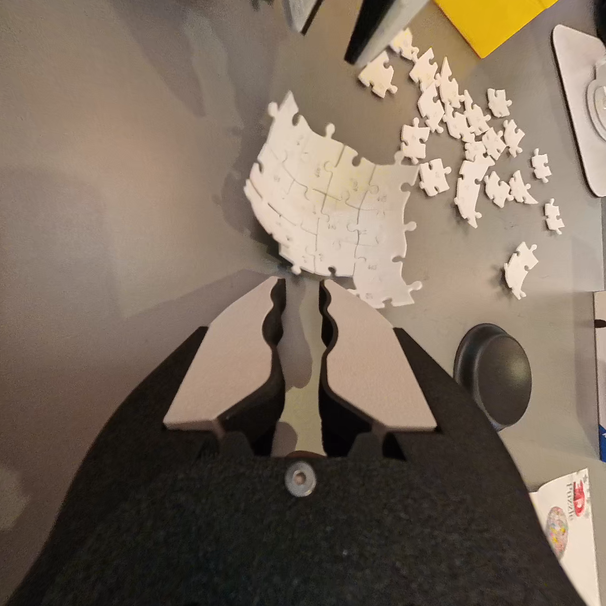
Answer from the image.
Q: The printed leaflet @ (570, 531) closer than 53 cm to the lens? (Y/N)
A: Y
Q: What is the depth value of the yellow box @ (491, 23)? Answer in centimetres.
A: Roughly 23.0 cm
Q: Between the spot at (580, 15) and the spot at (131, 284), which is further from where the shot was taken?
A: The spot at (580, 15)
Q: From the camera's point of view, is the white tray @ (577, 98) or the spot at (378, 34) farther away?
A: The white tray @ (577, 98)
